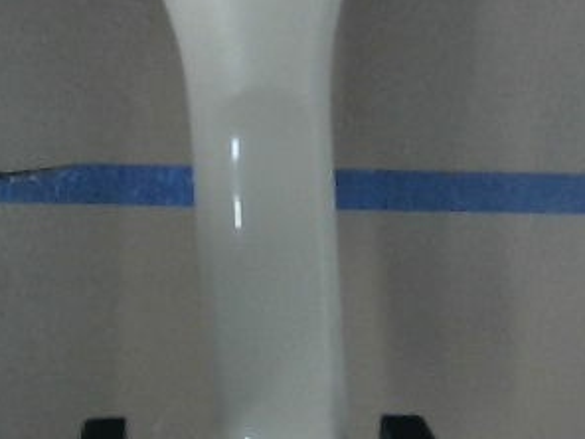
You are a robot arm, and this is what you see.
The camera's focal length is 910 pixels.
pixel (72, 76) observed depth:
19 centimetres.
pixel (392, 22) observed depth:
20 centimetres.
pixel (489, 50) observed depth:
20 centimetres.
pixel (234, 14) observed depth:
14 centimetres.
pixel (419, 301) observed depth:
23 centimetres.
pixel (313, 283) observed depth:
15 centimetres.
